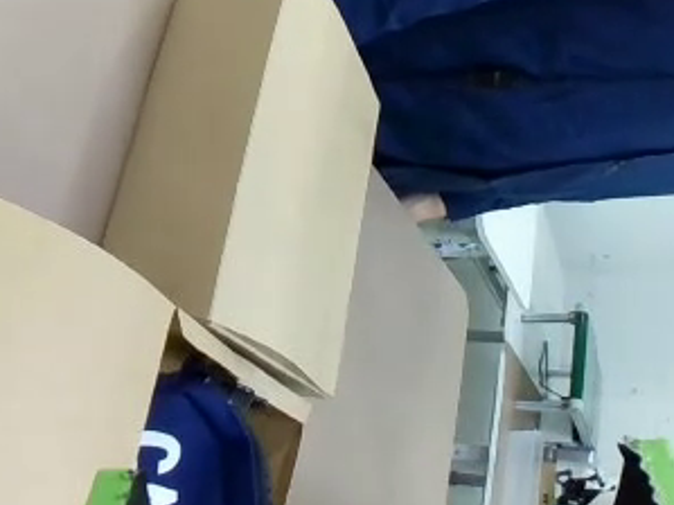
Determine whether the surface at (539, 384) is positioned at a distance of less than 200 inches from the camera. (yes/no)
yes

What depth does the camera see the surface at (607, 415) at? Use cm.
318.2 centimeters

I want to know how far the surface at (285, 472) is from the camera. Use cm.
56.0 centimeters

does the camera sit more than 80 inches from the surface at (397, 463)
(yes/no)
no

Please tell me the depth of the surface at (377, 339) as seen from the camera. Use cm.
90.9 centimeters

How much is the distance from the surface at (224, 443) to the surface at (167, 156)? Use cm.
16.6 centimeters

